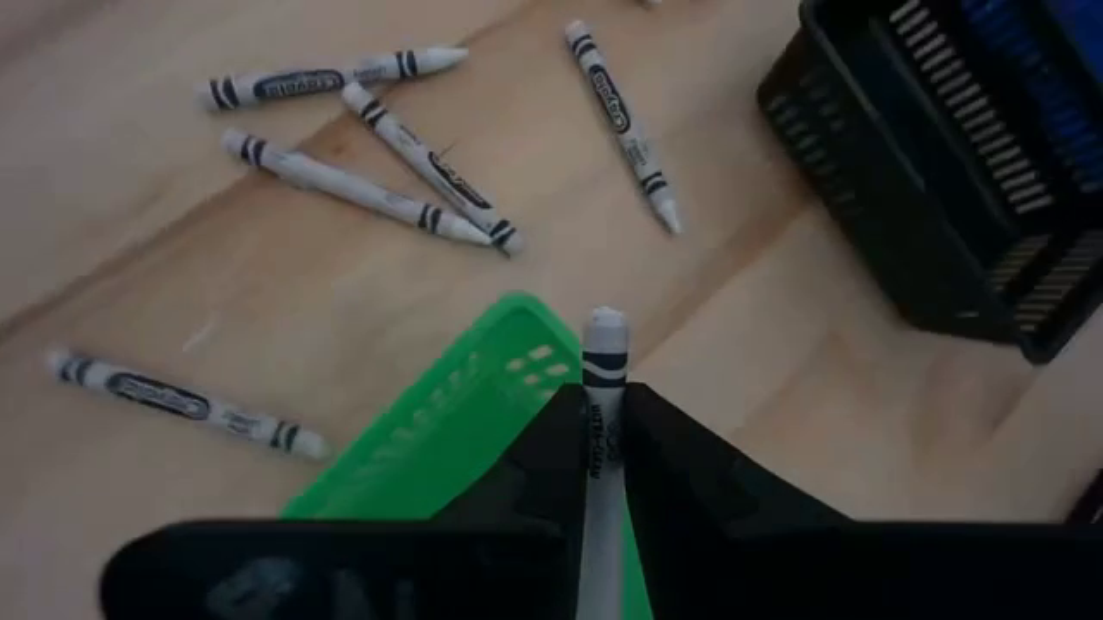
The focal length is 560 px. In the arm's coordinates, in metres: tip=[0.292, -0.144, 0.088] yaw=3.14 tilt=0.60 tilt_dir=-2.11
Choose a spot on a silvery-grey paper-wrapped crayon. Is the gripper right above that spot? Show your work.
Silvery-grey paper-wrapped crayon: at (602, 400)
Where the gripper would land: (498, 408)
Gap right in the picture ≈ -0.005 m, ignoring height (the point only appears right of the landing spot because of the viewpoint)
Gap up in the picture ≈ 0.002 m
Picture right, in the arm's axes = (cos(yaw), sin(yaw)) = (cos(3.14), sin(3.14)) = (-1.000, 0.002)
Picture up, in the arm's axes = (-sin(yaw), cos(yaw)) = (-0.002, -1.000)
Move = gap right × picture right + gap up × picture up = -0.005 × (-1.000, 0.002) + 0.002 × (-0.002, -1.000) = (0.005, -0.002) m
Goal = tip + move = (0.292, -0.144) + (0.005, -0.002) = (0.297, -0.146) m
Distance to move = √(0.005² + (-0.002)²) = 0.005 m
Lined up (within 0.02 m)? 0.005 < 0.02, so yes
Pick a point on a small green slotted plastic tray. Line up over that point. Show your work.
Small green slotted plastic tray: at (452, 429)
Where the gripper would land: (498, 408)
Gap right in the picture ≈ -0.015 m
Gap up in the picture ≈ -0.007 m
Picture right, in the arm's axes = (cos(yaw), sin(yaw)) = (cos(3.14), sin(3.14)) = (-1.000, 0.002)
Picture up, in the arm's axes = (-sin(yaw), cos(yaw)) = (-0.002, -1.000)
Move = gap right × picture right + gap up × picture up = -0.015 × (-1.000, 0.002) + (-0.007) × (-0.002, -1.000) = (0.015, 0.007) m
Goal = tip + move = (0.292, -0.144) + (0.015, 0.007) = (0.307, -0.137) m
Distance to move = √(0.015² + 0.007²) = 0.017 m
Lined up before the move (within 0.02 m)? 0.017 < 0.02, so yes
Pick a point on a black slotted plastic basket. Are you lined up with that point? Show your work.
Black slotted plastic basket: at (940, 155)
Where the gripper would land: (498, 408)
Gap right in the picture ≈ 0.214 m
Gap up in the picture ≈ 0.118 m
Picture right, in the arm's axes = (cos(yaw), sin(yaw)) = (cos(3.14), sin(3.14)) = (-1.000, 0.002)
Picture up, in the arm's axes = (-sin(yaw), cos(yaw)) = (-0.002, -1.000)
Move = gap right × picture right + gap up × picture up = 0.214 × (-1.000, 0.002) + 0.118 × (-0.002, -1.000) = (-0.214, -0.118) m
Goal = tip + move = (0.292, -0.144) + (-0.214, -0.118) = (0.078, -0.262) m
Distance to move = √((-0.214)² + (-0.118)²) = 0.244 m
Lined up (within 0.02 m)? 0.244 ≥ 0.02, so no
